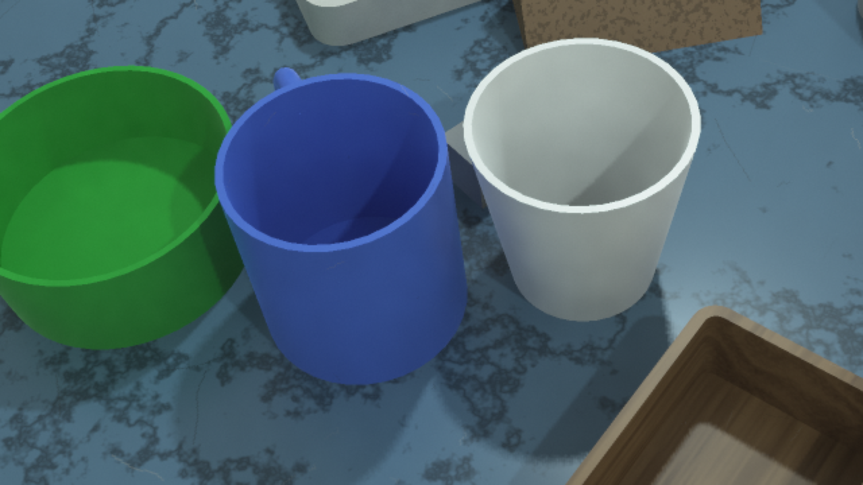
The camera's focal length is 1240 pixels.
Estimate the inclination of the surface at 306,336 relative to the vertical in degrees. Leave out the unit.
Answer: 0
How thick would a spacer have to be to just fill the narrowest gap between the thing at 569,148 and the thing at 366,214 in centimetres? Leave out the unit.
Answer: 0.7
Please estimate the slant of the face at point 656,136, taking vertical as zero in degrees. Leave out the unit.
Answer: 9
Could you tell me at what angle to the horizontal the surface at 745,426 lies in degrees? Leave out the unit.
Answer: 0
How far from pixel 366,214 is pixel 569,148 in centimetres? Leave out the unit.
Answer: 9.4
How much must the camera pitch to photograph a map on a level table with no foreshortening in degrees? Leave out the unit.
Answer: 38
